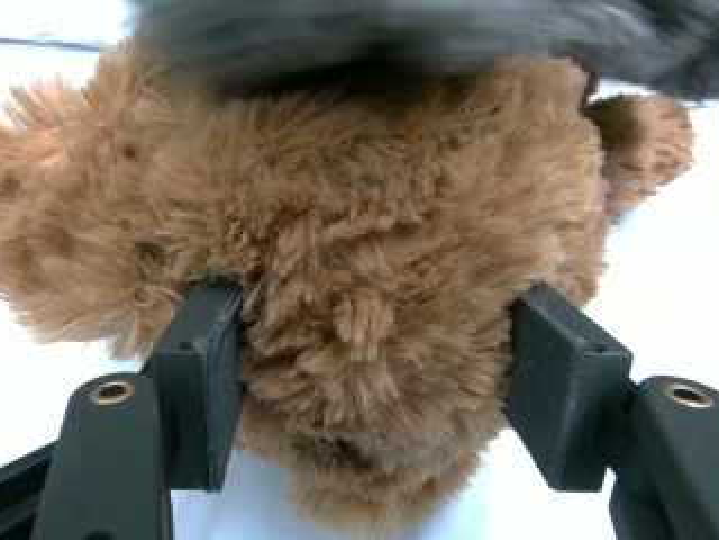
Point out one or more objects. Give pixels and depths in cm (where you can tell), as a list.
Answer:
- bear [353, 226]: 7.8 cm
- grey garment [454, 34]

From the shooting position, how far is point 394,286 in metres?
0.080

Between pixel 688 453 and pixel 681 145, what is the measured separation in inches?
6.86

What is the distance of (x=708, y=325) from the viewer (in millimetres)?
184

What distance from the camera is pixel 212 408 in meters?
0.069

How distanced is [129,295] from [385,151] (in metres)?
0.056

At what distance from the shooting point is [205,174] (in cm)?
8.1

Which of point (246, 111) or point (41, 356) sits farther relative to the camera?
point (41, 356)

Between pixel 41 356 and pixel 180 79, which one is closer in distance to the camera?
pixel 180 79

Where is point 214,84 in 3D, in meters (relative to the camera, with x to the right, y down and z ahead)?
(-0.025, -0.032, 0.082)

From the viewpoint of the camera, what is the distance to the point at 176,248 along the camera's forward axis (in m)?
0.086

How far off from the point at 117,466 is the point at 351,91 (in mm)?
63

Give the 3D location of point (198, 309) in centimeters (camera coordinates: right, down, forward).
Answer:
(-2.6, 0.6, 7.7)

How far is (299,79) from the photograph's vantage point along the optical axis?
0.262 ft

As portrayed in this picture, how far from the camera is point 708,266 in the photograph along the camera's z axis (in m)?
0.198

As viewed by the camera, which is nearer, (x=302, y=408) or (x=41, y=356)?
(x=302, y=408)

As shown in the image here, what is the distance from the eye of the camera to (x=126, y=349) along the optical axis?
0.095m

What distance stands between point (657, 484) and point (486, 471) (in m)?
0.106
